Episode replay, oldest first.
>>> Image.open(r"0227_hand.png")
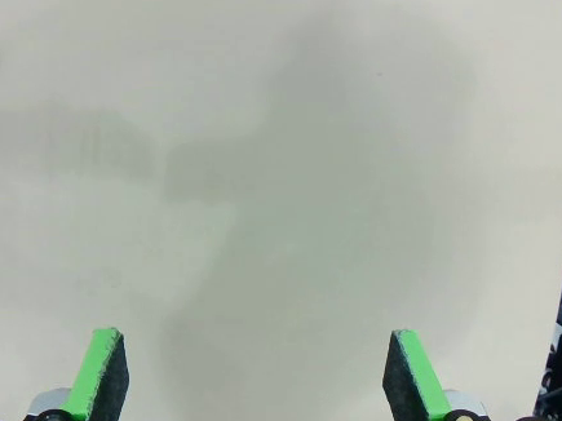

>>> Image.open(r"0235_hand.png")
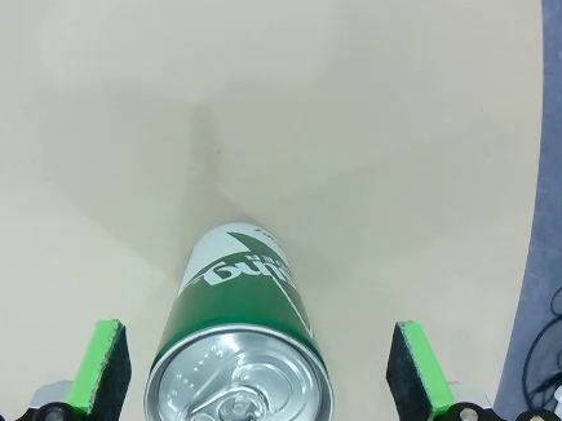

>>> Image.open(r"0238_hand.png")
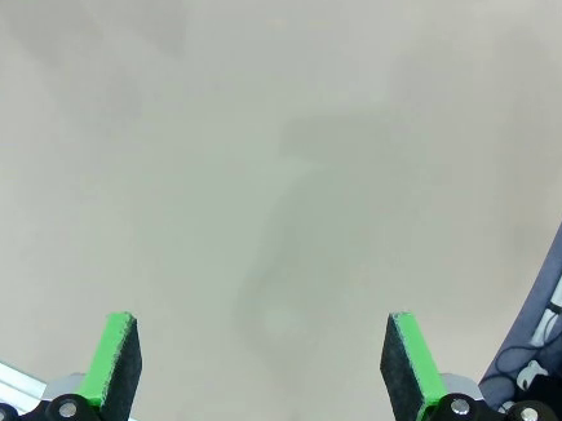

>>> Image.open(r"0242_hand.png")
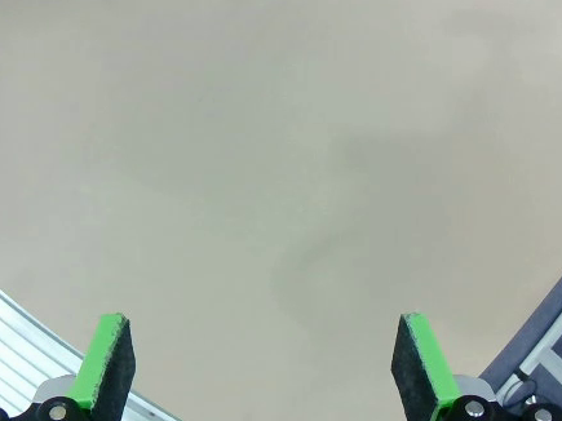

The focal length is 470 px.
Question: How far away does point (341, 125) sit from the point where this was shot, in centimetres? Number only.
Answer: 36.2

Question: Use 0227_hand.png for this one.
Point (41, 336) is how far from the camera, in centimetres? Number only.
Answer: 25.4

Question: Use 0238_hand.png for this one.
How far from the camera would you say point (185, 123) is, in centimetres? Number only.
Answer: 32.4

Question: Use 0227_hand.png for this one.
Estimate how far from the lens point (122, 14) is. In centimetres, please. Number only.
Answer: 25.2

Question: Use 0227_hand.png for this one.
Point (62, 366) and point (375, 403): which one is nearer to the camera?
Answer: point (62, 366)

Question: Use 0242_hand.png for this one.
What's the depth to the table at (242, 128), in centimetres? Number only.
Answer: 36.0

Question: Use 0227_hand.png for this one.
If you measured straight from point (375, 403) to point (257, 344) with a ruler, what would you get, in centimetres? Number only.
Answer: 9.7

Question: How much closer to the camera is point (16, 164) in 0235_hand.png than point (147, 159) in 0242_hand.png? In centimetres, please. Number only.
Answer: 13.1

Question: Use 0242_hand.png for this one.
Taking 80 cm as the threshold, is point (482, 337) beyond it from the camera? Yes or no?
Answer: No.

